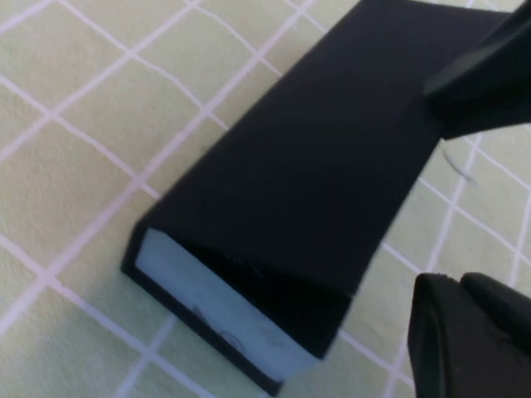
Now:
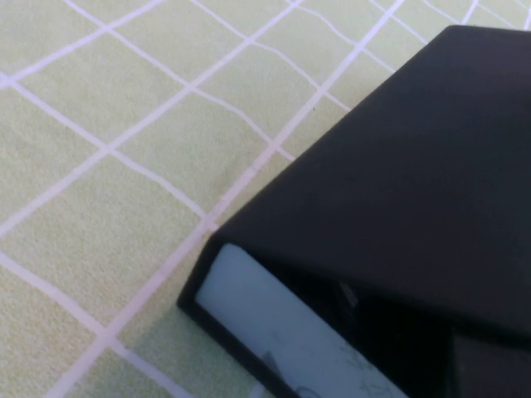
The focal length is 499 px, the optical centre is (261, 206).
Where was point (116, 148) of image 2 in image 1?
[59, 114]
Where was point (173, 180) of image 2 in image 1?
[109, 144]
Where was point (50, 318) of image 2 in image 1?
out of view
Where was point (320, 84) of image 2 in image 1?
[257, 50]
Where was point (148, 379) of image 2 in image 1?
[78, 308]
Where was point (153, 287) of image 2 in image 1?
[87, 237]
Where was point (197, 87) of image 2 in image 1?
[137, 54]
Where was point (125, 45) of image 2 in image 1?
[71, 12]
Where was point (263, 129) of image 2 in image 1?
[196, 96]
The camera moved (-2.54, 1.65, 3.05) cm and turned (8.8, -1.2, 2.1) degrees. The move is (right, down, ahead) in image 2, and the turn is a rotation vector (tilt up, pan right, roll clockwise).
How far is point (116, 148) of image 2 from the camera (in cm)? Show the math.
Same point in image 1: (59, 114)
Lens distortion: small
With the camera's turn undone = (59, 114) rotated by (-8.8, 1.2, -2.1) degrees = (72, 199)
Disparity in y = 199 - 148 = 51 px
Pixels from centre = 199 - 206 = -7 px
Depth = (focal length * move down - pixels from centre * move ahead) / disparity = (499 * 1.65 - (-7) * 3.05) / 51 = (823.35 - (-21.35)) / 51 = 844.7 / 51 = 16.6 cm
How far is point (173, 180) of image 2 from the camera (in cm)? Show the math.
Same point in image 1: (109, 144)
Lens distortion: small
With the camera's turn undone = (109, 144) rotated by (-8.8, 1.2, -2.1) degrees = (121, 226)
Disparity in x = 121 - 173 = -52 px
Pixels from centre = 121 - 261 = -140 px
Depth = (focal length * move right - pixels from centre * move ahead) / disparity = (499 * (-2.54) - (-140) * 3.05) / (-52) = (-1267.46 - (-427)) / (-52) = -840.46 / (-52) = 16.2 cm
